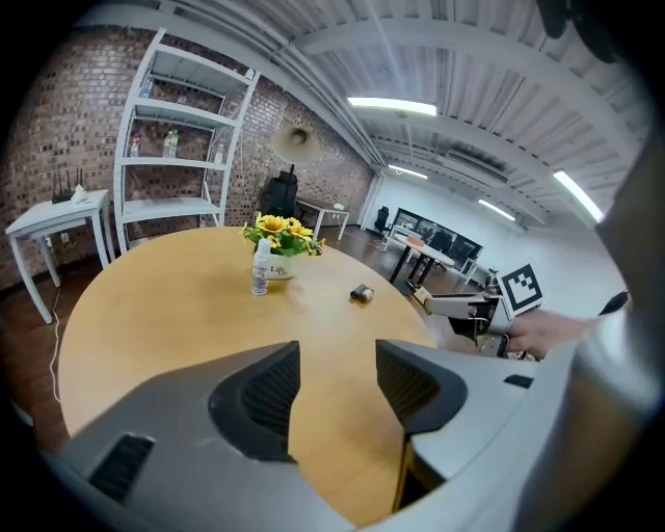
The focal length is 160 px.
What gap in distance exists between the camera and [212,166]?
105.6cm

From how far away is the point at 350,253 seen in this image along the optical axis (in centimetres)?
326.2

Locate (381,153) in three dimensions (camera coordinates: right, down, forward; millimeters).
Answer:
(1511, -3604, 4542)

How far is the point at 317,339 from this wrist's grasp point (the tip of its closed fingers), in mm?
240

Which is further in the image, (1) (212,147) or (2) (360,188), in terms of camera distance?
(2) (360,188)

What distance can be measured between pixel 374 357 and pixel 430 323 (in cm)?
205.5

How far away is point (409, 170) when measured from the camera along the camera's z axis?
394.2 cm

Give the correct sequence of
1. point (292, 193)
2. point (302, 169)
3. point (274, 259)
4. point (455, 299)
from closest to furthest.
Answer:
point (455, 299), point (274, 259), point (292, 193), point (302, 169)

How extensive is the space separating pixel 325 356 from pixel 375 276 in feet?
1.562

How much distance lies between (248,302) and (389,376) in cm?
35.2

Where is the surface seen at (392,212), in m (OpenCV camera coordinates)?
(2.085, -1.817, 5.567)

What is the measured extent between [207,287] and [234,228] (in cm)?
46.3

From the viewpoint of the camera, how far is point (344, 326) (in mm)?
372

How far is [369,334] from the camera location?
1.223 ft

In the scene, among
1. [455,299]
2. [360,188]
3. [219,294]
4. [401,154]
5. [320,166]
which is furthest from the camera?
[360,188]

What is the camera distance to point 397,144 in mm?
3408

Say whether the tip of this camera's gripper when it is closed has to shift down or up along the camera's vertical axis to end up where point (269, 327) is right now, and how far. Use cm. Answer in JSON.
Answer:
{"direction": "down", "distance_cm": 8.6}

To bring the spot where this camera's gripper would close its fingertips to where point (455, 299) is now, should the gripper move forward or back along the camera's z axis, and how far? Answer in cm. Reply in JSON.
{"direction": "forward", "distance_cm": 10.7}

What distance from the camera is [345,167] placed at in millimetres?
3862

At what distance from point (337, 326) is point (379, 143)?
4.967 metres

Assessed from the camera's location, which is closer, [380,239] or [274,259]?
[274,259]

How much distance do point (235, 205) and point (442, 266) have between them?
604.1cm

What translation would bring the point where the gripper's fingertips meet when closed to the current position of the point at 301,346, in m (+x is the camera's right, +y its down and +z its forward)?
(-0.077, 0.118, 0.176)

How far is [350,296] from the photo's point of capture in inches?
19.34

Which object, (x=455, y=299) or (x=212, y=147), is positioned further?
(x=212, y=147)

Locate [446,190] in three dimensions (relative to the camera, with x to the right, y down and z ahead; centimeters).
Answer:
(379.3, -243.4, 452.0)

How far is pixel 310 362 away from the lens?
26.1cm
